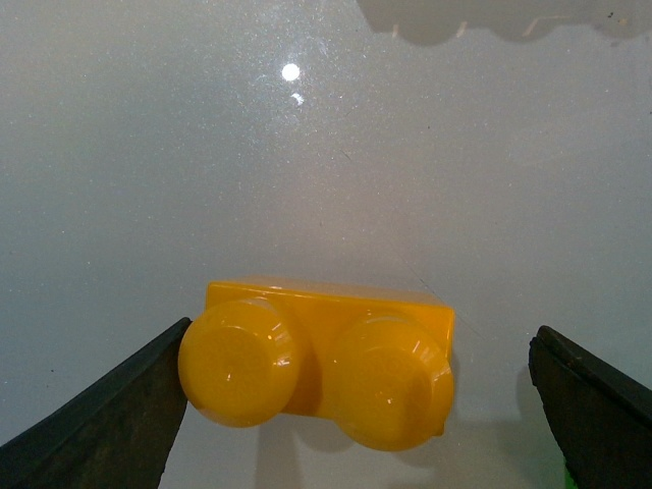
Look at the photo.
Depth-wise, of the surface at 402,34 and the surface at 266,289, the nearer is the surface at 266,289.
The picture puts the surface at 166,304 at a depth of 0.147 m.
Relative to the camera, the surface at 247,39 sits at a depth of 0.149 m.
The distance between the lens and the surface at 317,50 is 0.145 m.
